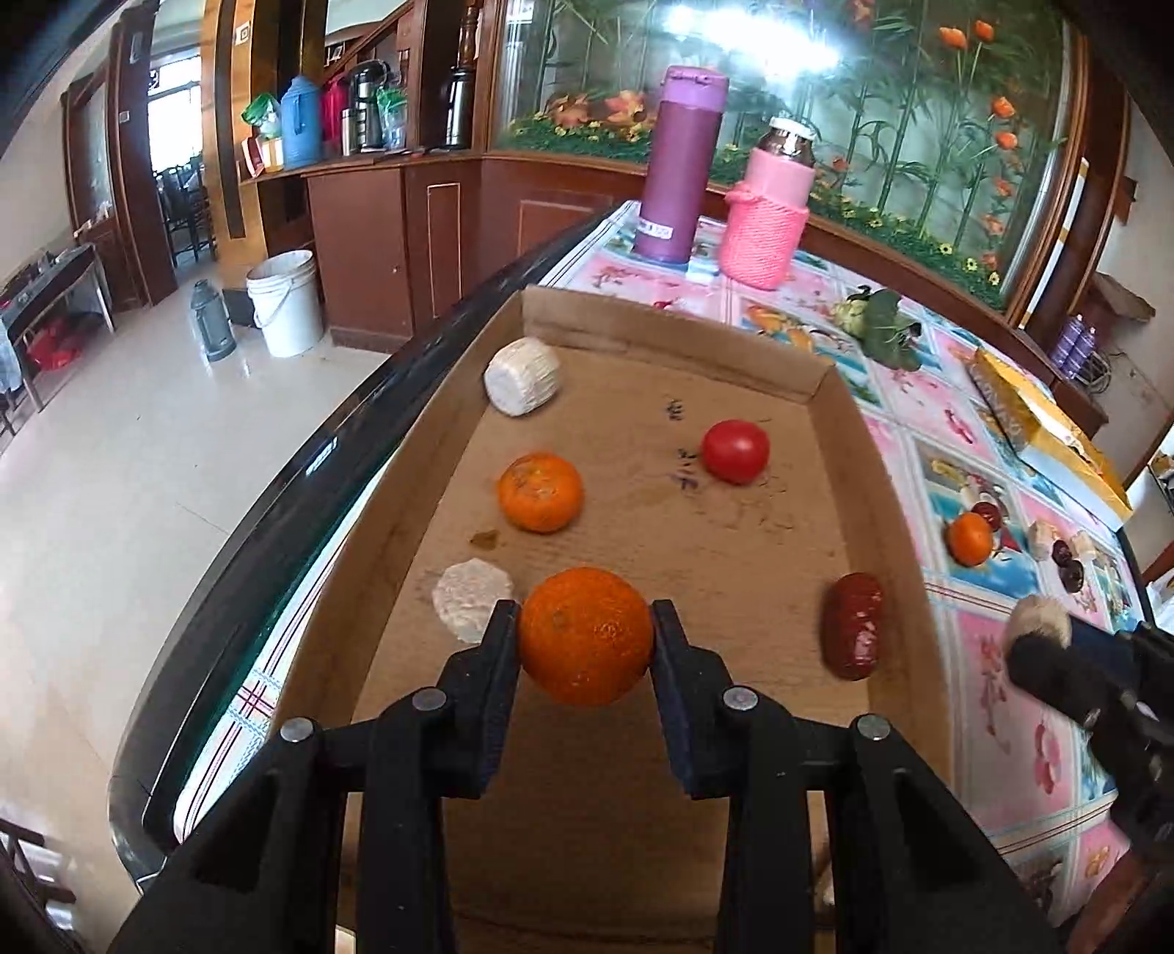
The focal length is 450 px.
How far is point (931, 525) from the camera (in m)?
0.223
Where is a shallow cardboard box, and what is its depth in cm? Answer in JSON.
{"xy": [866, 470], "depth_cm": 20.0}
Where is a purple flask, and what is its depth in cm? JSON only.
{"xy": [681, 162], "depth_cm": 34.4}
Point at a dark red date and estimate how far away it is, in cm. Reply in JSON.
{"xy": [853, 635], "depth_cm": 14.4}
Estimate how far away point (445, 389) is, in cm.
18.7
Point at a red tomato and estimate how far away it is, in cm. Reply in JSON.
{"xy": [736, 452], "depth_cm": 19.8}
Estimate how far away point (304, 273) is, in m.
1.305
